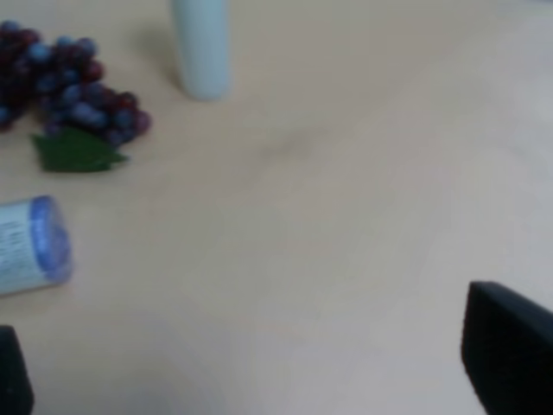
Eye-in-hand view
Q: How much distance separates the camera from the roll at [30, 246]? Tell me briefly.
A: The range from the camera to the roll at [30, 246] is 27.3 centimeters.
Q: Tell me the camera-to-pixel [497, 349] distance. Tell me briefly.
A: The distance from the camera to pixel [497, 349] is 9.9 centimeters.
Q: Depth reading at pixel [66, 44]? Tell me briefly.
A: Seen from the camera, pixel [66, 44] lies at a depth of 36.0 centimeters.
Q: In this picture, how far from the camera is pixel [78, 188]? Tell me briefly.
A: Pixel [78, 188] lies at roughly 33.5 centimeters from the camera.
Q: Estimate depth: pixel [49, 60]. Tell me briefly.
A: Pixel [49, 60] lies at roughly 35.5 centimeters from the camera.
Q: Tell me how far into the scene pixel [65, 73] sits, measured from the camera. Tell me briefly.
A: The estimated depth of pixel [65, 73] from the camera is 35.1 centimeters.
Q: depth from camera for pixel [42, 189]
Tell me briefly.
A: Pixel [42, 189] lies at roughly 33.4 centimeters from the camera.
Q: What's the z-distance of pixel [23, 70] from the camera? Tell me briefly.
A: From the lens, pixel [23, 70] is about 35.2 centimeters away.
